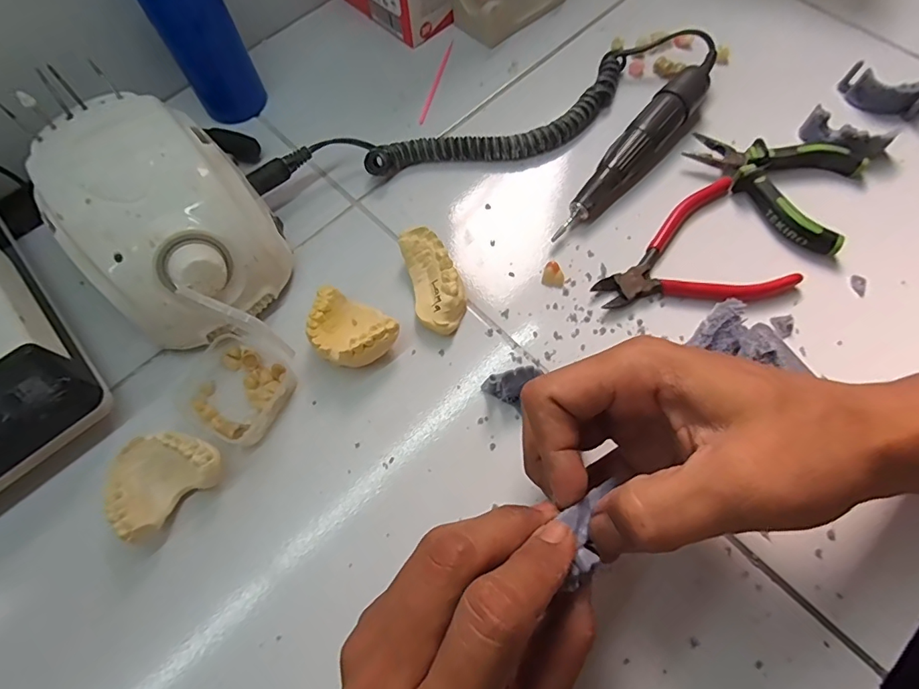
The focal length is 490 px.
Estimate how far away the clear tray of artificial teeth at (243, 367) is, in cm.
28.7
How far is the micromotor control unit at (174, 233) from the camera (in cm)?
30.5
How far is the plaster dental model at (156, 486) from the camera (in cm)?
27.5
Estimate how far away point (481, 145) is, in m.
0.33
